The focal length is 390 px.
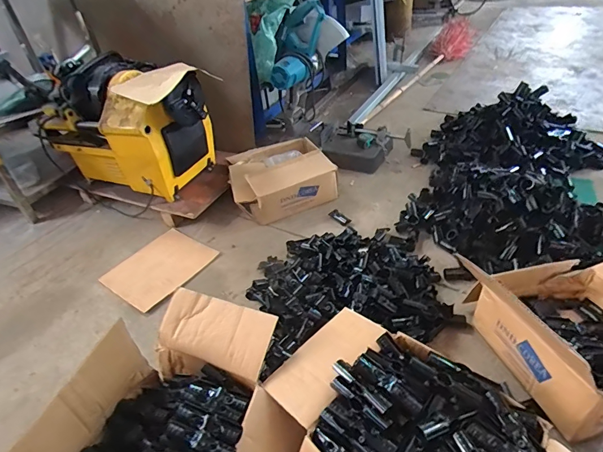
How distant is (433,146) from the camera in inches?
65.91

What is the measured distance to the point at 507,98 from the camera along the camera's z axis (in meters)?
1.50

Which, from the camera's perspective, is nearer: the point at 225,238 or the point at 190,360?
the point at 190,360

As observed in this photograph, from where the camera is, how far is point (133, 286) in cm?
123.2

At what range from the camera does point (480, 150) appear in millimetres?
1546

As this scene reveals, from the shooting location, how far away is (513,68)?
7.970 ft

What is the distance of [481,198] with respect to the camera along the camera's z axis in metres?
1.16

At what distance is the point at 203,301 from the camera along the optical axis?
0.88m

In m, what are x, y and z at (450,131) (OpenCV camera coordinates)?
(0.668, -0.421, 1.750)

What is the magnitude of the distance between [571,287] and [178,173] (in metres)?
1.26

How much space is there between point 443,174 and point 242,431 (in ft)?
3.84

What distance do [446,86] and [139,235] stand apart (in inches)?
76.08

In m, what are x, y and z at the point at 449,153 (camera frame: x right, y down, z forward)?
(0.594, -0.291, 1.568)

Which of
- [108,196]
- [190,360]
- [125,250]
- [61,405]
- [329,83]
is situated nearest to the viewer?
[61,405]

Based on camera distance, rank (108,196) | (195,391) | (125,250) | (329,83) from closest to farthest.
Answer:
(195,391) → (125,250) → (108,196) → (329,83)

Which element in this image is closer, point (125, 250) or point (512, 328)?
point (512, 328)

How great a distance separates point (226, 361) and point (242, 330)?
2.75 inches

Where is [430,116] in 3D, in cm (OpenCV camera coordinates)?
(67.3, -57.1, 204.2)

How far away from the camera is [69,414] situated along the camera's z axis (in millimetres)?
681

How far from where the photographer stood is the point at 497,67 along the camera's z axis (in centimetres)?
246.7

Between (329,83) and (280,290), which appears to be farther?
(329,83)

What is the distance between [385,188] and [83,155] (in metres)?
1.16

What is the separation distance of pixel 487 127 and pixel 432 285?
2.596 ft
